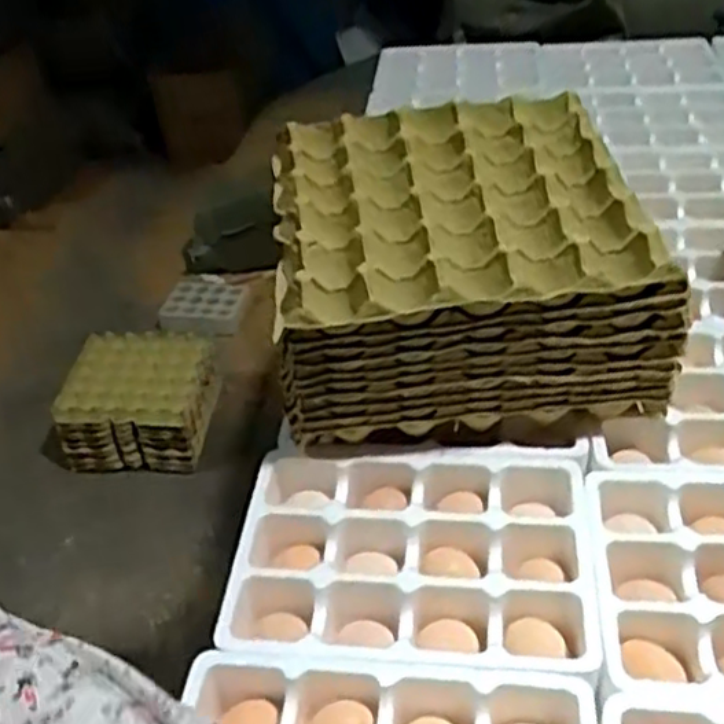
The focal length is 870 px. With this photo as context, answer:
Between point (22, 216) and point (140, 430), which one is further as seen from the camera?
point (22, 216)

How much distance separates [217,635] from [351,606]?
0.09 metres

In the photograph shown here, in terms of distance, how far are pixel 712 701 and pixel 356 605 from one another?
229 mm

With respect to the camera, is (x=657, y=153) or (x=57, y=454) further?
(x=57, y=454)

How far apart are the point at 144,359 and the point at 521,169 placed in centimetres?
135.4

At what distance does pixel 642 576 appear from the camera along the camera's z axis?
601 mm

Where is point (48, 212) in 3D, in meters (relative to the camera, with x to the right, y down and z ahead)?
(-0.885, -0.420, 2.493)

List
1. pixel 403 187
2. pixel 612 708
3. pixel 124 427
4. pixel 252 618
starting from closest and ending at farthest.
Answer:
pixel 612 708
pixel 252 618
pixel 403 187
pixel 124 427

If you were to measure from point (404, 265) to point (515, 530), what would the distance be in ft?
0.69

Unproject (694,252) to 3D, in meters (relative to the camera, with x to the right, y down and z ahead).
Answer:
(0.336, -0.110, 0.896)

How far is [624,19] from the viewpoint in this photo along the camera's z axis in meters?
2.04

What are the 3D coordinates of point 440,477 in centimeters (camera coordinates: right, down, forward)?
(6.1, 9.0, 67.3)

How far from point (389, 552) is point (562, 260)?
0.24m

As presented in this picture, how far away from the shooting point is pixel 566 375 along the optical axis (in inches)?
25.46

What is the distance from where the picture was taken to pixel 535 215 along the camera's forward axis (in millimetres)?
692

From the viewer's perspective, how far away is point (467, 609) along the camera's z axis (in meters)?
0.60

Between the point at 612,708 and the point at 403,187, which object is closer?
the point at 612,708

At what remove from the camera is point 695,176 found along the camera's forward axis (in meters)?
1.03

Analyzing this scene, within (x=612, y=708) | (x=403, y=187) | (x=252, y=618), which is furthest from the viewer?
(x=403, y=187)

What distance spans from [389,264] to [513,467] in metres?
0.18

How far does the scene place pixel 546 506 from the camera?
25.71 inches

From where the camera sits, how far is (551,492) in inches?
25.83

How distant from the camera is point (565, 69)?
1.32 metres
